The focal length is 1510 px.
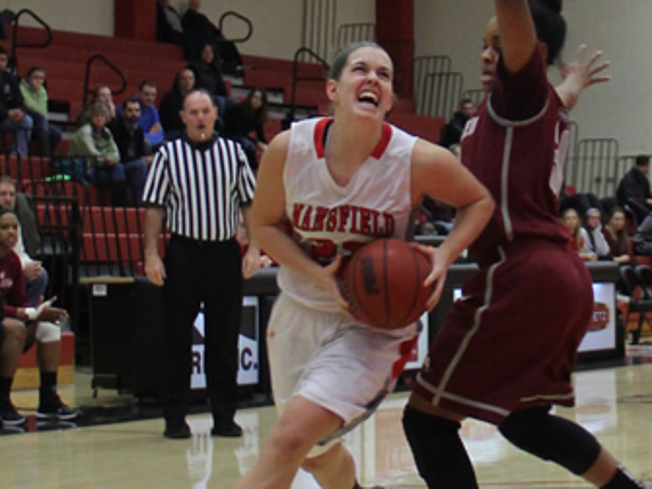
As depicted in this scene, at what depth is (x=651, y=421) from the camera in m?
7.11

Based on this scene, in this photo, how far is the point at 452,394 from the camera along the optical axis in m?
3.57

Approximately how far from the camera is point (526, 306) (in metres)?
3.57

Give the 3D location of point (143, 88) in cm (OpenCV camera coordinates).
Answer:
(-168, -144, 1398)

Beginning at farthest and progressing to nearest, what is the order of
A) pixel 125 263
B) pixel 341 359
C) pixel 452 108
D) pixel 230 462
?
pixel 452 108
pixel 125 263
pixel 230 462
pixel 341 359

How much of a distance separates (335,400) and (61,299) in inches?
309

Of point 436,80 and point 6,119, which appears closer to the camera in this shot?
point 6,119

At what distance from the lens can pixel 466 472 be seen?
3.64m

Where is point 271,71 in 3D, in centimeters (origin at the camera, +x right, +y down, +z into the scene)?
(-65, -208, 1816)

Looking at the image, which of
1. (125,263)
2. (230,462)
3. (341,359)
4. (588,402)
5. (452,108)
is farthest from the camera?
(452,108)

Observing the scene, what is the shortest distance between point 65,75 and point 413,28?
274 inches

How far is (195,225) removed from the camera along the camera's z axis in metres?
6.74

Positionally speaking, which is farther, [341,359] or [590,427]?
[590,427]

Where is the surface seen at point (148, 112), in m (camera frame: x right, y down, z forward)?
(-1.63, -1.22, 14.01)

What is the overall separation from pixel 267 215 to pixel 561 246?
0.72 m

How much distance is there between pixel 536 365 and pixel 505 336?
0.10m

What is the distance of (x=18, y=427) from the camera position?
24.5 ft

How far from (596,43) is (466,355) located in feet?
53.9

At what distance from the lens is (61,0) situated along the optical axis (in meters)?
17.1

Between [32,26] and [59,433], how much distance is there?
10.3 meters

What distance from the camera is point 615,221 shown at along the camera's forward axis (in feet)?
47.3

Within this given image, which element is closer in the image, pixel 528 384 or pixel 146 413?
pixel 528 384

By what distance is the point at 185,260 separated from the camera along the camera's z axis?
22.2 feet
